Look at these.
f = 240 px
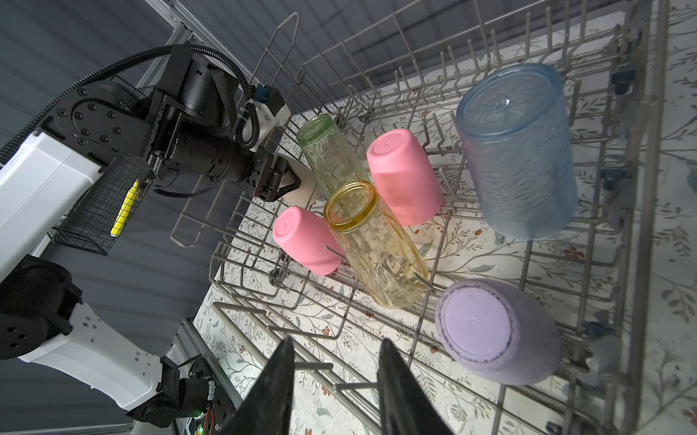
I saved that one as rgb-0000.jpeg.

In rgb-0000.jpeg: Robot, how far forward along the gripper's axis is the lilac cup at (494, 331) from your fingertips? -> 4.3 cm
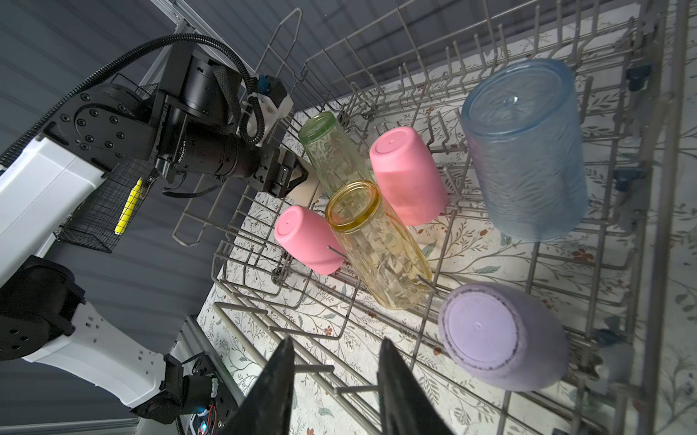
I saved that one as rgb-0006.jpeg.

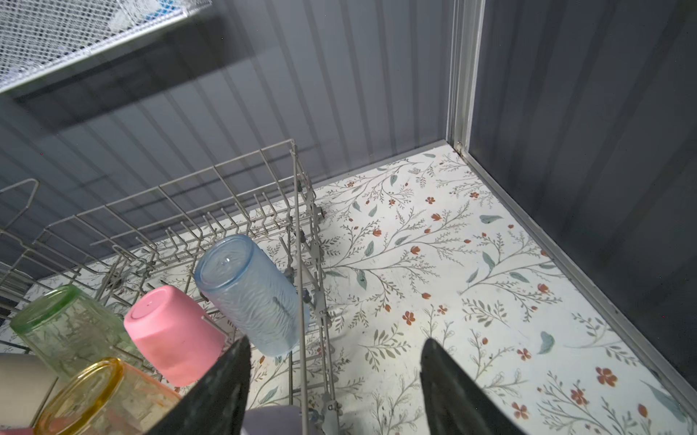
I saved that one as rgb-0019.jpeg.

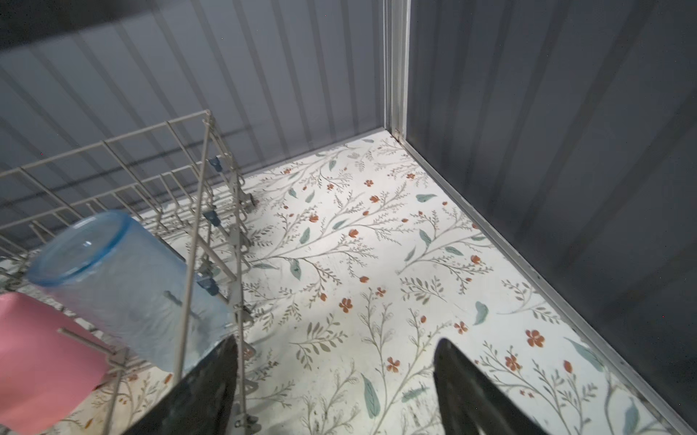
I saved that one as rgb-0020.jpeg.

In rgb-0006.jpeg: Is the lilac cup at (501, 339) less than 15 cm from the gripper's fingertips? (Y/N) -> Y
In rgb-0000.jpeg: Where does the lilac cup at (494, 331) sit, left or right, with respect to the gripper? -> right
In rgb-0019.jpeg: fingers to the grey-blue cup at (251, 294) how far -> 17.3 cm
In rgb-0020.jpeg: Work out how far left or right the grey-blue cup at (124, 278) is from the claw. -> left 15.1 cm
